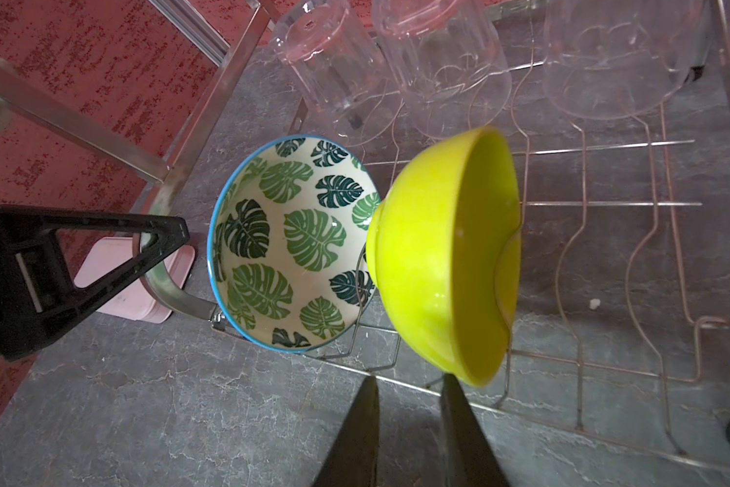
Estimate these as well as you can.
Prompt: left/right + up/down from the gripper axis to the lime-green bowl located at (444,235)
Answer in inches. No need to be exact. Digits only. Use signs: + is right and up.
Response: (1, 1)

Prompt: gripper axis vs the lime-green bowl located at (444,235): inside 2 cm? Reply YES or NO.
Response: NO

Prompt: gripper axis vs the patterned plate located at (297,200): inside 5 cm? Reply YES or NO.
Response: NO

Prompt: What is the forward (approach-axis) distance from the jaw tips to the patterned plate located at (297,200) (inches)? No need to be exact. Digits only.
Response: 6

